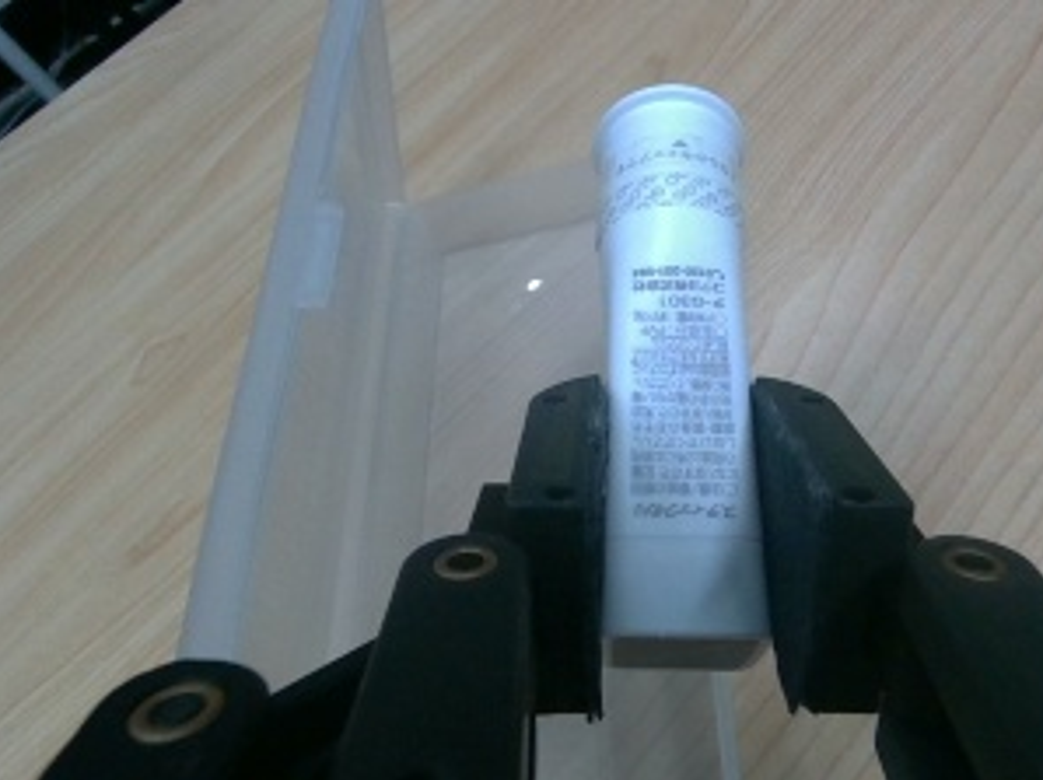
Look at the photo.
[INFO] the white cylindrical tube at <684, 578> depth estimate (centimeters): 9.0
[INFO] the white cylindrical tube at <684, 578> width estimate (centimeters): 1.8
